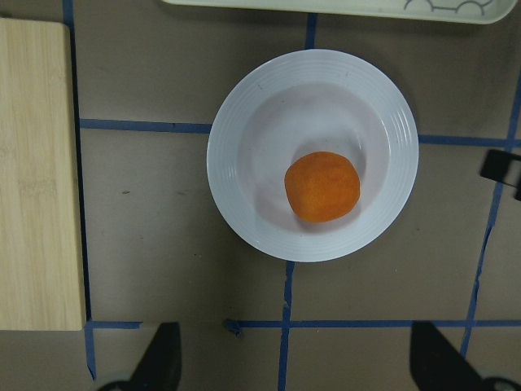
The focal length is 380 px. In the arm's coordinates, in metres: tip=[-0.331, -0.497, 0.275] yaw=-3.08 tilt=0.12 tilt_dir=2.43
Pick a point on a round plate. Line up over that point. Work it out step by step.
Round plate: pixel (306, 102)
Going straight down, the gripper lands at: (255, 203)
Offset right in the image ≈ 0.056 m
Offset up in the image ≈ 0.107 m
Image right, in the arm's axes = (cos(yaw), sin(yaw)) = (cos(-3.08), sin(-3.08)) = (-0.998, -0.062)
Image up, in the arm's axes = (-sin(yaw), cos(yaw)) = (0.062, -0.998)
Move = offset right · image right + offset up · image up = 0.056 · (-0.998, -0.062) + 0.107 · (0.062, -0.998) = (-0.049, -0.110) m
Goal = tip + move = (-0.331, -0.497) + (-0.049, -0.110) = (-0.380, -0.607) m
Length of the move = √((-0.049)² + (-0.110)²) = 0.120 m
Lined up to begin with (within 0.02 m)? 0.120 ≥ 0.02, so no
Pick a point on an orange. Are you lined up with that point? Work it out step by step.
Orange: pixel (321, 181)
Going straight down, the gripper lands at: (255, 203)
Offset right in the image ≈ 0.061 m
Offset up in the image ≈ 0.030 m
Image right, in the arm's axes = (cos(yaw), sin(yaw)) = (cos(-3.08), sin(-3.08)) = (-0.998, -0.062)
Image up, in the arm's axes = (-sin(yaw), cos(yaw)) = (0.062, -0.998)
Move = offset right · image right + offset up · image up = 0.061 · (-0.998, -0.062) + 0.030 · (0.062, -0.998) = (-0.059, -0.034) m
Goal = tip + move = (-0.331, -0.497) + (-0.059, -0.034) = (-0.390, -0.531) m
Length of the move = √((-0.059)² + (-0.034)²) = 0.068 m
Lined up (within 0.02 m)? 0.068 ≥ 0.02, so no
